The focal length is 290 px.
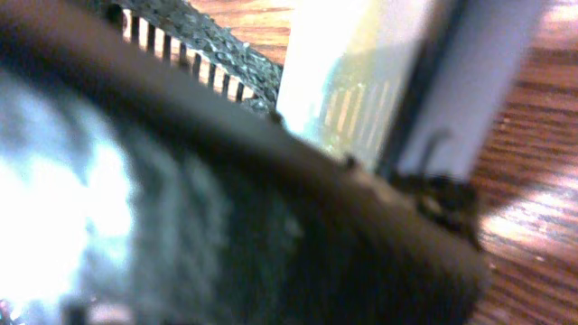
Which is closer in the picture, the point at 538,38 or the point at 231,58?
the point at 538,38

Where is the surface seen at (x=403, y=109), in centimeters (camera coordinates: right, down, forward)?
(3.0, -1.3, 7.5)

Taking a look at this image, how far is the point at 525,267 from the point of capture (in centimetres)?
6.4

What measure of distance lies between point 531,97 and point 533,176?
1.6cm

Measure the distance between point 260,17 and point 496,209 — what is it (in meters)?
0.093

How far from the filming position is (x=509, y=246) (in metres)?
0.066

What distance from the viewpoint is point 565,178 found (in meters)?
0.057

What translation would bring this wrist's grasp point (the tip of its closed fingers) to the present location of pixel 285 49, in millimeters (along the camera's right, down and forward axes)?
(0, -73, 4)

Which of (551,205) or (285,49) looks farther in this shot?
(285,49)

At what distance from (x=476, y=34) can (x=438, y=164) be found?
0.098 ft

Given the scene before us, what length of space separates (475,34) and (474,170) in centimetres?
3.0

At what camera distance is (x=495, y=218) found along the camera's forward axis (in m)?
0.067

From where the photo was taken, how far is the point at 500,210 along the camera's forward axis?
66mm

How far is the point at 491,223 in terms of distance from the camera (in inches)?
2.65

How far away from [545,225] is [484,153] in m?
0.018

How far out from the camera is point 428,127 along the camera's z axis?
0.237 ft

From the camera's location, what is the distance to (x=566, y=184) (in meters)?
0.057

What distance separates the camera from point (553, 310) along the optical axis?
2.47 inches

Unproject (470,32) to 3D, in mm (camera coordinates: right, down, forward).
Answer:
(40, -28, 62)

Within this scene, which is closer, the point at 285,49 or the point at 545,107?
the point at 545,107

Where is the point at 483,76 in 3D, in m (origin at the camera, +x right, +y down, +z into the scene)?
(0.043, -0.019, 0.063)

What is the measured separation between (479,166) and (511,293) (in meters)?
0.030

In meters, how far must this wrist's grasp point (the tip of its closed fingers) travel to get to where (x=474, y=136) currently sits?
0.066
